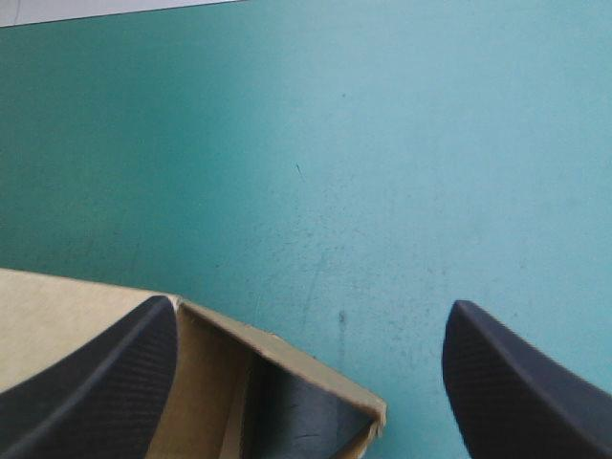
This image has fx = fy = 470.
Q: How far ahead of your fingertips is the teal-green cover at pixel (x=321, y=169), counting only the way the gripper faces (centimetres)? Just the number.
A: 32.3
Q: Whether the teal-green cover is to the gripper's right. True or false?
A: True.
